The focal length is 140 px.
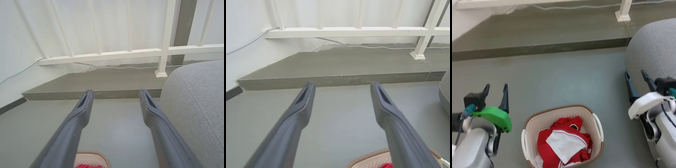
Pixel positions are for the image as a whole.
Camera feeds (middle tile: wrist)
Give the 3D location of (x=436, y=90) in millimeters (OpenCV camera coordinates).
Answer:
(520, 33, 724)

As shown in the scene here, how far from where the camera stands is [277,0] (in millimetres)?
578

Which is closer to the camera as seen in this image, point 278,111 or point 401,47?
point 278,111

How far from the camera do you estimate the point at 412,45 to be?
0.949m

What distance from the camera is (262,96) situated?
2.222ft

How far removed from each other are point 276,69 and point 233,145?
1.240 feet

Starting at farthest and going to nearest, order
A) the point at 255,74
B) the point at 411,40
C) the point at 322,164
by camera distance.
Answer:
the point at 411,40, the point at 255,74, the point at 322,164

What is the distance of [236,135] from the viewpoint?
0.528 meters

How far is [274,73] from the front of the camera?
693 millimetres

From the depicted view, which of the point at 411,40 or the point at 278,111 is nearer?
the point at 278,111

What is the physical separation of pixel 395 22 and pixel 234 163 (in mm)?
885

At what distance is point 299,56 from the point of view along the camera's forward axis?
819mm

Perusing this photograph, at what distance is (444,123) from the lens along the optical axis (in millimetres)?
583

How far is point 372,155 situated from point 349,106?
29.3 cm

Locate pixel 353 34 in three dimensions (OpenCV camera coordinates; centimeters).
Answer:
(7.8, -24.5, 68.2)

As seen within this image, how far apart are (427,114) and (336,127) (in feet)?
1.352

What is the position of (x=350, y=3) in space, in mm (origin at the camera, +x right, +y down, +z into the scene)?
(72, -485, 810)

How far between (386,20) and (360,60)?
0.363 m

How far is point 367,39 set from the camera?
0.926 metres

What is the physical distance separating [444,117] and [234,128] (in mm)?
883

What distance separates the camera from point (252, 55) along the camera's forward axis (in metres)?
0.644

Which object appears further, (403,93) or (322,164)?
(403,93)

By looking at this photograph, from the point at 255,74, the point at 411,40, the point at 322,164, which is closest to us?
the point at 322,164
